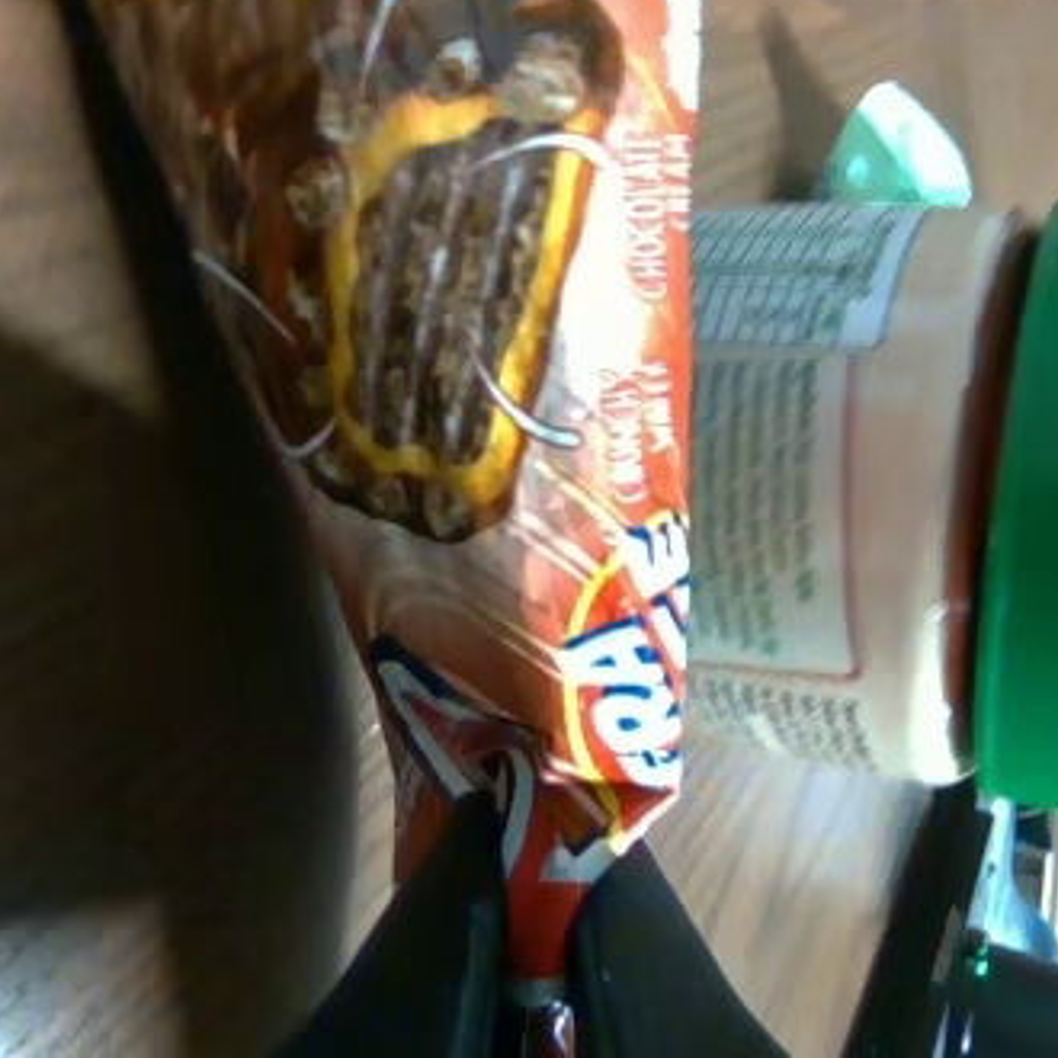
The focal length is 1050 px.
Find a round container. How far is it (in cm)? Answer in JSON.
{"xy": [995, 389], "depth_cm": 9.4}
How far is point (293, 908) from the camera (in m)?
0.12
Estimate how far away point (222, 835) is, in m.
0.10
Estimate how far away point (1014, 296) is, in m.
0.10
